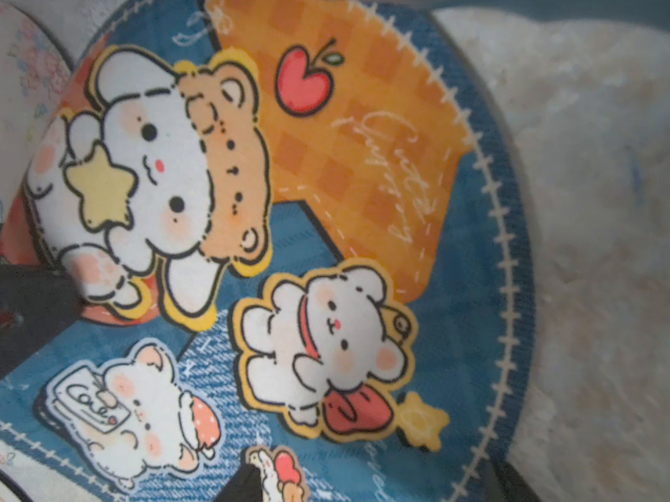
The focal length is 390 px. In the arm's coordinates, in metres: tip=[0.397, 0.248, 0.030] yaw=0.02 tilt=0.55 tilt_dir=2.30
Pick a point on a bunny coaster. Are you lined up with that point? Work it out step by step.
Bunny coaster: at (270, 195)
Going straight down, the gripper lands at: (392, 450)
Offset right in the image ~ -0.036 m
Offset up in the image ~ 0.065 m
Image right, in the arm's axes = (cos(yaw), sin(yaw)) = (cos(0.02), sin(0.02)) = (1.000, 0.020)
Image up, in the arm's axes = (-sin(yaw), cos(yaw)) = (-0.020, 1.000)
Move = offset right * image right + offset up * image up = -0.036 * (1.000, 0.020) + 0.065 * (-0.020, 1.000) = (-0.037, 0.064) m
Goal = tip + move = (0.397, 0.248) + (-0.037, 0.064) = (0.360, 0.312) m
Length of the move = sqrt((-0.037)**2 + 0.064**2) = 0.074 m
Lined up (within 0.02 m)? 0.074 >= 0.02, so no
